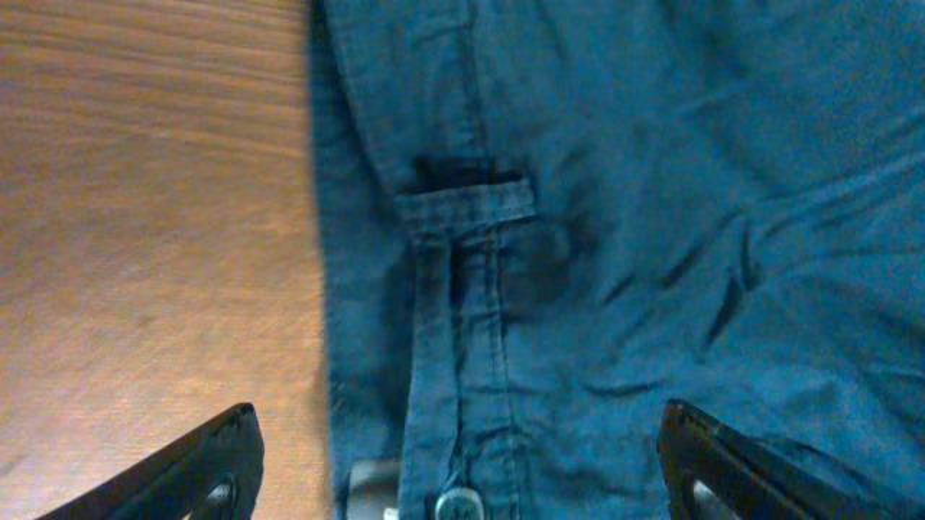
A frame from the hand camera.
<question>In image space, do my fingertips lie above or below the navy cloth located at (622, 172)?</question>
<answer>below</answer>
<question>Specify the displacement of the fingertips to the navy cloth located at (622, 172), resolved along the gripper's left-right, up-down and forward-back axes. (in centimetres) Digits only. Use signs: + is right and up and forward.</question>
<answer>(6, 3, 9)</answer>
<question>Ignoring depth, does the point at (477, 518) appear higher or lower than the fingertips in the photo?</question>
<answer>lower</answer>
